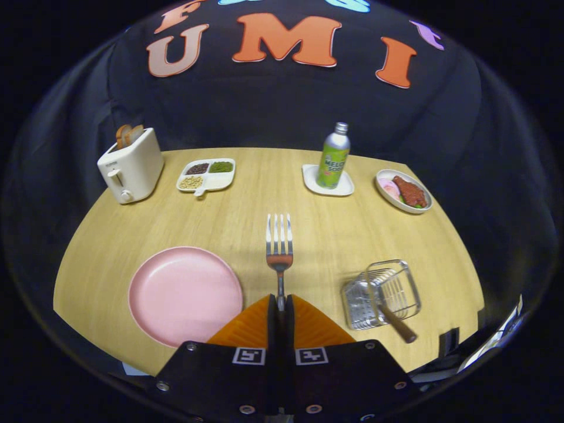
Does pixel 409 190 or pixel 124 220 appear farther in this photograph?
pixel 409 190

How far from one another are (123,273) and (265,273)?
0.965ft

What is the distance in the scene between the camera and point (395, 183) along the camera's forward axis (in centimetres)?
51.3

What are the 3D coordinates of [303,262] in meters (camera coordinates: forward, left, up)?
(0.330, -0.038, -0.105)

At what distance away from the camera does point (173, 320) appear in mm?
221

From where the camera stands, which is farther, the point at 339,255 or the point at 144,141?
the point at 144,141

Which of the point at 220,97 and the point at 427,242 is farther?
the point at 220,97

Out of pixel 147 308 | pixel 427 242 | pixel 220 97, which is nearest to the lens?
pixel 147 308

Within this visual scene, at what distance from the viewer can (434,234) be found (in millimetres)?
388

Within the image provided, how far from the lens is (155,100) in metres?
0.56

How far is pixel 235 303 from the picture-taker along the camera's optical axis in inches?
10.00

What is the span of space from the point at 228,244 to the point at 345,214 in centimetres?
26.8

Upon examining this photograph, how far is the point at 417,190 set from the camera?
48.6 centimetres

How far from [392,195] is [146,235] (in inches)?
24.76

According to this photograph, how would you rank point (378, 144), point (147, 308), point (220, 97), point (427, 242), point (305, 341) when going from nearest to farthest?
point (305, 341), point (147, 308), point (427, 242), point (220, 97), point (378, 144)

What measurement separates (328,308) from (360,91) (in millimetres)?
736

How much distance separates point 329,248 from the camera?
0.35 metres

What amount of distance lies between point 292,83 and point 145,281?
0.75 meters

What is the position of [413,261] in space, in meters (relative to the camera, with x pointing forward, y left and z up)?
(0.330, -0.282, -0.118)

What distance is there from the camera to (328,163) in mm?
438

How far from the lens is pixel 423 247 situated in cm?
35.7

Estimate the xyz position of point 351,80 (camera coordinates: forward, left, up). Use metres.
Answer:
(0.480, -0.238, 0.521)

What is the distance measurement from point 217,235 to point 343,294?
268 millimetres
